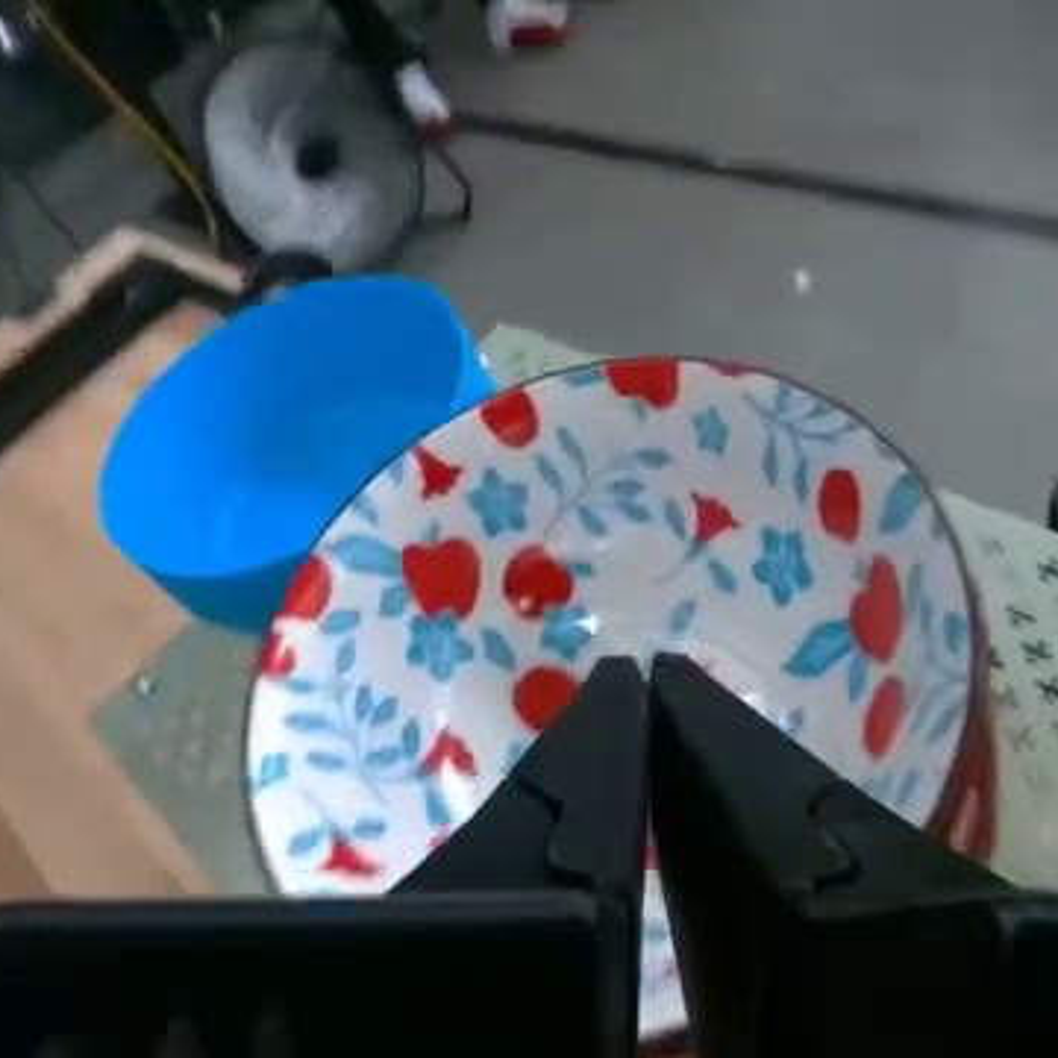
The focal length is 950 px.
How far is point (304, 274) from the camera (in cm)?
72.1
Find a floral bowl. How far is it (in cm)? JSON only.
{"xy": [656, 504], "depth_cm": 19.6}
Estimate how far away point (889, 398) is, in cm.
153.7
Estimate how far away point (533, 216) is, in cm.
226.2
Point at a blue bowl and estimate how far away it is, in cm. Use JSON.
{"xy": [339, 368], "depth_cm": 32.6}
